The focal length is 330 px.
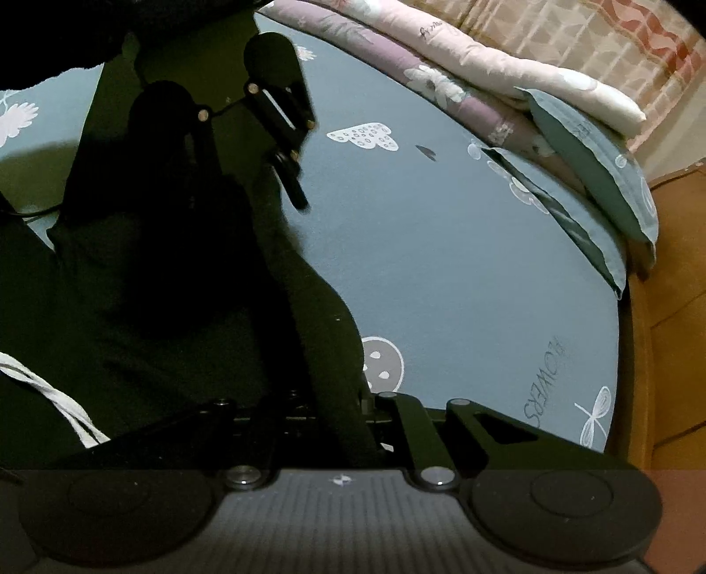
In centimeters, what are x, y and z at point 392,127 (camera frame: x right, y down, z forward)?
(7.4, -29.1, 48.6)

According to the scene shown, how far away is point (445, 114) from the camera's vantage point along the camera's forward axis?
0.65 metres

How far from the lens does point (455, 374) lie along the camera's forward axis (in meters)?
0.27

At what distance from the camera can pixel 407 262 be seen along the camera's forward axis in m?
0.32

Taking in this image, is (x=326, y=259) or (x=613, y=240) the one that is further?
(x=613, y=240)

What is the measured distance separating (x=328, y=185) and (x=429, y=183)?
0.16 meters

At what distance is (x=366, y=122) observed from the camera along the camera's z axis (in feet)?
1.52

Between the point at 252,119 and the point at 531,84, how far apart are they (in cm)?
60.4

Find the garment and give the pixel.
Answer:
(177, 287)

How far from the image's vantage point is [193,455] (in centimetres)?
6.3

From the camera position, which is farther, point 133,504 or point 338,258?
point 338,258

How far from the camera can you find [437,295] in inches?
12.33

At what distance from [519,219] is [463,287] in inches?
9.96

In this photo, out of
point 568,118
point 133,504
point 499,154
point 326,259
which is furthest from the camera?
point 499,154

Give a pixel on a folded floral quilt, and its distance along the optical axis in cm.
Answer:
[486,75], 54.8 cm

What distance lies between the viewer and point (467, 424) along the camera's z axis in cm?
7.6

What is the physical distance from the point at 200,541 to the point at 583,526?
2.48 inches

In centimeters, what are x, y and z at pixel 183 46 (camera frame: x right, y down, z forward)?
(-10.8, -17.2, 14.9)

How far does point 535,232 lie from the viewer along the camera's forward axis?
490mm
